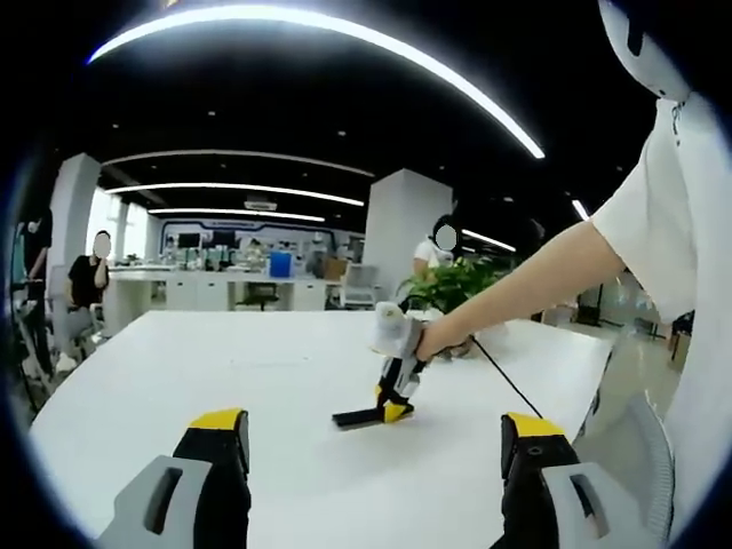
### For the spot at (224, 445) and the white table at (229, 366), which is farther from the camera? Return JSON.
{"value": "white table at (229, 366)"}

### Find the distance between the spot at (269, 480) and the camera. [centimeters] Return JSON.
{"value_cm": 21.5}

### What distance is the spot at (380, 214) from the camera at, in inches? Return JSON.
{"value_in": 143.6}

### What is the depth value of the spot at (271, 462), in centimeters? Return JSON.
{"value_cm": 24.9}

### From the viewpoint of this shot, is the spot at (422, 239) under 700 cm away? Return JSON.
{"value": true}

